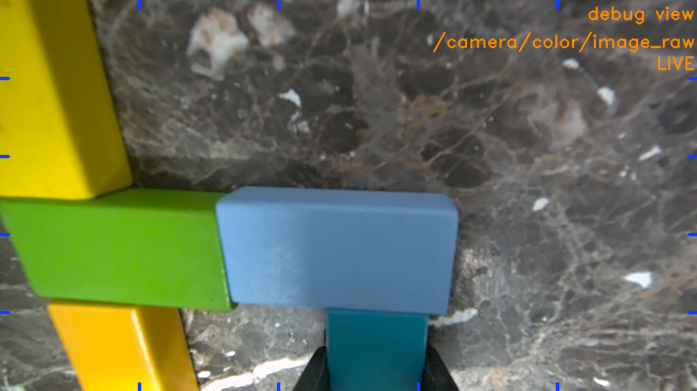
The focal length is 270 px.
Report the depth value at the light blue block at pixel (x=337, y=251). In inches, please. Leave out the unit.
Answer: 3
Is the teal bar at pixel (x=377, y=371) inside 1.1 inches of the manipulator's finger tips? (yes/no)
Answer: Yes.
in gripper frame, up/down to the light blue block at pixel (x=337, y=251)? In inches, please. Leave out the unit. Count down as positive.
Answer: -2
